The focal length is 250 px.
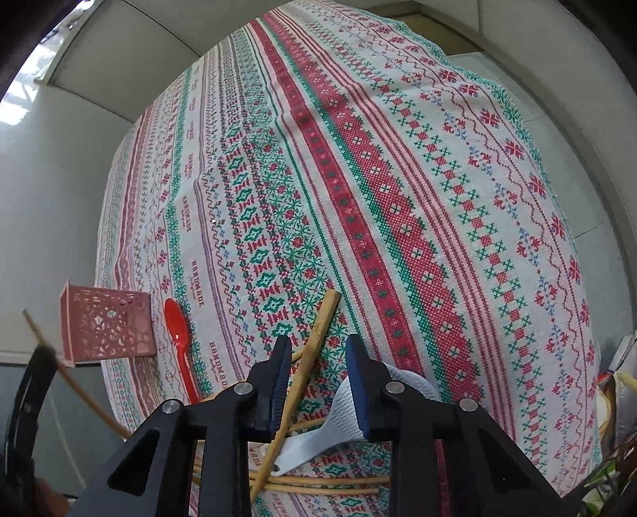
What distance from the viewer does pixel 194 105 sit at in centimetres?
25.4

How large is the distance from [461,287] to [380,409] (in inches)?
3.38

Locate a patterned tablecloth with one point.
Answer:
(358,179)

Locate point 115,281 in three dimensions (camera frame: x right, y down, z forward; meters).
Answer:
(-0.296, 0.003, 0.266)

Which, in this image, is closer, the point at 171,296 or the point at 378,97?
the point at 378,97

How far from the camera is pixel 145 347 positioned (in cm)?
20.0

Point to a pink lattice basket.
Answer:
[107, 325]

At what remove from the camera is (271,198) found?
17.0 centimetres

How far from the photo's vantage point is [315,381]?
0.476ft

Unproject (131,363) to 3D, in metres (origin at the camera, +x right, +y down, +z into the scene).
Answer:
(-0.243, 0.108, 0.235)

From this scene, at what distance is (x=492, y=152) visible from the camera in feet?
0.369

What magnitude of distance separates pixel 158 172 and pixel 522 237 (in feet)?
1.289

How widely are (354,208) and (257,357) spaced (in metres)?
0.119

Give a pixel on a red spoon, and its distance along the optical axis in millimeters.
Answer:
(179, 330), 185 millimeters

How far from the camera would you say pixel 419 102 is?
0.129 meters

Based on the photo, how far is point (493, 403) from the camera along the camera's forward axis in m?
0.103

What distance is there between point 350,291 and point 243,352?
0.297 feet

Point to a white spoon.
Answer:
(339, 421)

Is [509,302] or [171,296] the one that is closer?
[509,302]

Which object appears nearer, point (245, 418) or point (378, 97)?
point (245, 418)

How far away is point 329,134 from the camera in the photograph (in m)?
0.157
